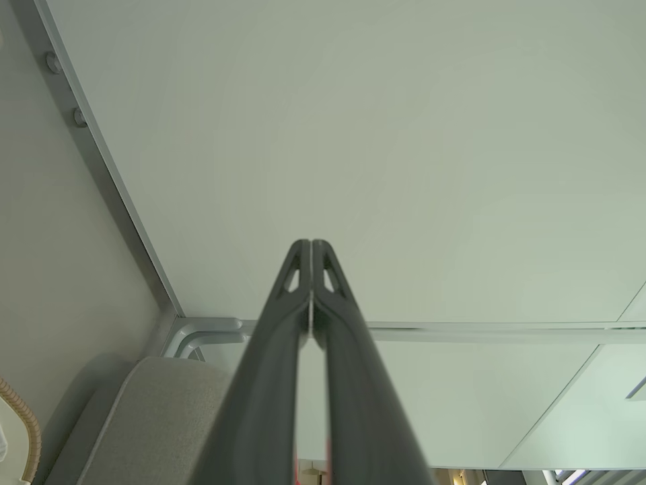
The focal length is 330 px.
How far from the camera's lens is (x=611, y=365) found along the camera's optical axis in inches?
33.52

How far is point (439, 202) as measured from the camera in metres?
0.613

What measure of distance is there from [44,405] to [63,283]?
0.675ft

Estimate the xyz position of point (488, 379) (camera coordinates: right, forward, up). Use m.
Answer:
(0.452, 0.931, -0.375)

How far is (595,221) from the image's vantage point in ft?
2.030

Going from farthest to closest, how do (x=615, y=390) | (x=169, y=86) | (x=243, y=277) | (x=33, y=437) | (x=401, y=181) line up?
(x=615, y=390)
(x=243, y=277)
(x=401, y=181)
(x=169, y=86)
(x=33, y=437)

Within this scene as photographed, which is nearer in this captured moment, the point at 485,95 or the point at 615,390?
the point at 485,95

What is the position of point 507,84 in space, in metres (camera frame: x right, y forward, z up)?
(0.269, 0.480, 0.230)

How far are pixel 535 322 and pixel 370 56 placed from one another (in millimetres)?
725

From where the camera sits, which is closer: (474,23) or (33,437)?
(33,437)

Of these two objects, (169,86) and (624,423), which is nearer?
(169,86)

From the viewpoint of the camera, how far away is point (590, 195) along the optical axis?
23.07 inches

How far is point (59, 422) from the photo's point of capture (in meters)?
0.545

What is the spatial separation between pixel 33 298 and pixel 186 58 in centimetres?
45.9

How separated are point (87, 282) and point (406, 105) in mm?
674

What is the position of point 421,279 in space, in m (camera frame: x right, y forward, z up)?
(0.217, 0.742, -0.080)

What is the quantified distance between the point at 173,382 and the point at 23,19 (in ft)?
2.195

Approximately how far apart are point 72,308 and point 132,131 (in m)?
0.350

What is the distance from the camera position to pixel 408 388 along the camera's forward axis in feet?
3.203

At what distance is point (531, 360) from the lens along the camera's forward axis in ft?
2.839

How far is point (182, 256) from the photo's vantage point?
2.368 ft

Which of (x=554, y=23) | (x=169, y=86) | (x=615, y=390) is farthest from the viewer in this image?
(x=615, y=390)

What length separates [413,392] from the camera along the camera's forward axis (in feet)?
3.268
